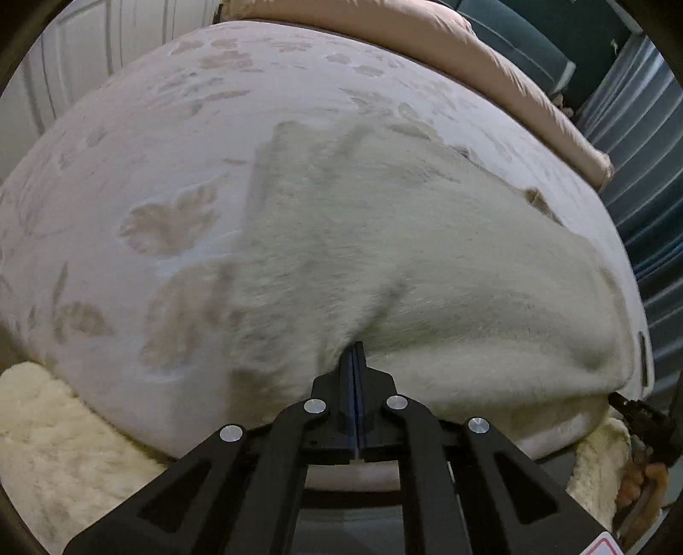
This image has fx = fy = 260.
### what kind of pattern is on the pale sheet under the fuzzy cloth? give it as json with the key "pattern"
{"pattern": "leaves or flowers"}

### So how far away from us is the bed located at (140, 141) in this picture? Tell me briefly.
Looks like 153 millimeters.

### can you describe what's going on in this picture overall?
a black gripper is reaching toward a soft, fuzzy pale cloth spread over a light-coloured sheet. there's a long pinkish-beige roll along the far side and grey-blue curtains on the right. part of a hand and another dark device show at the right edge.

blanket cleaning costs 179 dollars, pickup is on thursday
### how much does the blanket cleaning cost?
the blanket cleaning costs 179 dollars.

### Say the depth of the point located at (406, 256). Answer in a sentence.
Its depth is about 164 millimeters.

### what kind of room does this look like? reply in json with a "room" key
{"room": "bedroom"}

